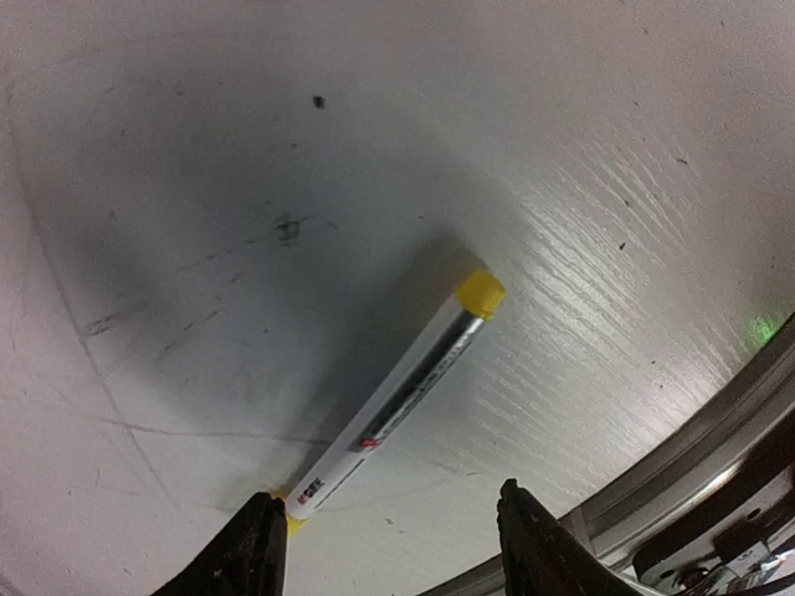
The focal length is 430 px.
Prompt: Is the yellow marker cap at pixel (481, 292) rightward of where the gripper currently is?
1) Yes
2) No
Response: 1) Yes

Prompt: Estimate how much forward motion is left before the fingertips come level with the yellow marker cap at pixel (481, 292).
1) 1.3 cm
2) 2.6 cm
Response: 2) 2.6 cm

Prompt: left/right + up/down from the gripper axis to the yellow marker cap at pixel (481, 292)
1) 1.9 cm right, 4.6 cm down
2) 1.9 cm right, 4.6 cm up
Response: 2) 1.9 cm right, 4.6 cm up

